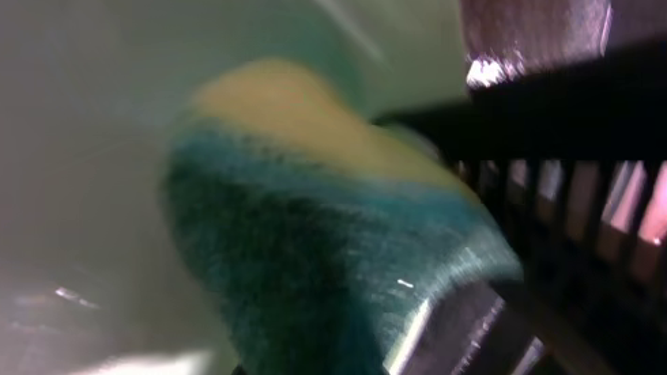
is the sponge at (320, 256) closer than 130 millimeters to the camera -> Yes
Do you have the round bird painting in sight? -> No
